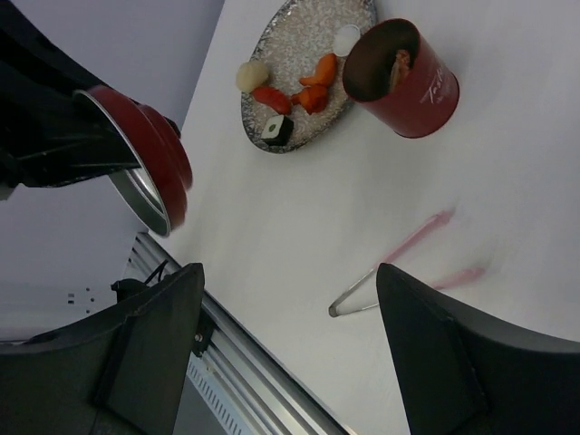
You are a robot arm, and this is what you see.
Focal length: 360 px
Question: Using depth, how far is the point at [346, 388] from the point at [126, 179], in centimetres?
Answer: That's roughly 32.7 cm.

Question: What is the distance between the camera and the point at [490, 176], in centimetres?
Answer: 34.3 cm.

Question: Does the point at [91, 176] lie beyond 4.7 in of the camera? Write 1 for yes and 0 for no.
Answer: 1

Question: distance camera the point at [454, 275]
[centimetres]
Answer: The point at [454, 275] sits about 35.0 cm away.

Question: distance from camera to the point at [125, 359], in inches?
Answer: Approximately 3.1 in.

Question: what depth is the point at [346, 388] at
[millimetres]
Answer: It's roughly 410 mm from the lens.

